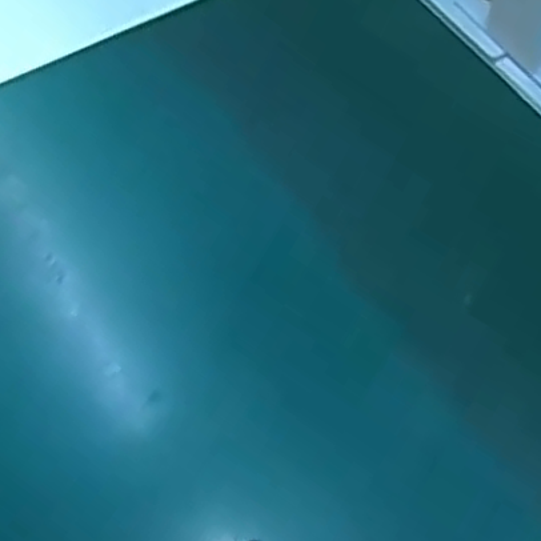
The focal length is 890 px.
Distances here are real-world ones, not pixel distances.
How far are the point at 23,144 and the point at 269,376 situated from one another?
0.810 feet

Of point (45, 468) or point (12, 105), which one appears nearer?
point (12, 105)

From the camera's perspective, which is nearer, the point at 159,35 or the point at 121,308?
the point at 159,35

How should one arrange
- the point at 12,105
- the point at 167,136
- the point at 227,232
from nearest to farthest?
the point at 12,105
the point at 167,136
the point at 227,232

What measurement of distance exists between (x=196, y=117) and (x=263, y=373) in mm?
199

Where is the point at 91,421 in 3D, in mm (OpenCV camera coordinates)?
(-122, 103, 623)

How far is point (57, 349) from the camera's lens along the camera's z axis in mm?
588

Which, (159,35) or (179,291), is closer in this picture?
(159,35)

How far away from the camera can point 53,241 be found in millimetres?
551

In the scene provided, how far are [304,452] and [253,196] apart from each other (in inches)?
7.88

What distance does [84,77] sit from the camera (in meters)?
0.481

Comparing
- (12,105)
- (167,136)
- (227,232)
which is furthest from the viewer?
(227,232)

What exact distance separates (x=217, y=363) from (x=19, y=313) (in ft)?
0.476

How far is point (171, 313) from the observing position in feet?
2.011

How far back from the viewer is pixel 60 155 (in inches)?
20.24

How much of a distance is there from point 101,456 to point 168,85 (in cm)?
27.2

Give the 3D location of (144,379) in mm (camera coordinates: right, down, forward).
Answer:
(-87, 75, 626)

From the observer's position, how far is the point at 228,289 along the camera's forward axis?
611 millimetres

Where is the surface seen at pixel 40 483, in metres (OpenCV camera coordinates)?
(-0.156, 0.144, 0.621)

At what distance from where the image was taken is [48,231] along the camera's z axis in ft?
1.787

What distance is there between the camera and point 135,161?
541mm

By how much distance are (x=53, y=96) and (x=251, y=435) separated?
299 millimetres

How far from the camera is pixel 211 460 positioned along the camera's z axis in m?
0.662
